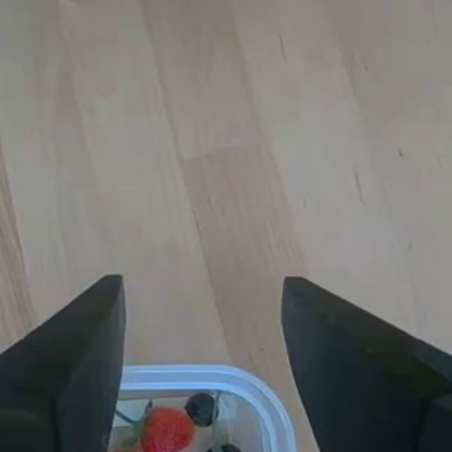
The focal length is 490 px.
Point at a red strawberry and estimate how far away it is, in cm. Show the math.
Pixel: (168, 425)
Endpoints: (143, 432), (192, 432)
Size in the image = 192 - 143 = 49 px
Real size ≈ 2.4 cm
Depth = focal length * real size / size in the image = 490 * 2.4 / 49 = 24.0 cm
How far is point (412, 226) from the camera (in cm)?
23.3
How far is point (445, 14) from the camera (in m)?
0.24
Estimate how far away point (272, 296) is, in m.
0.24
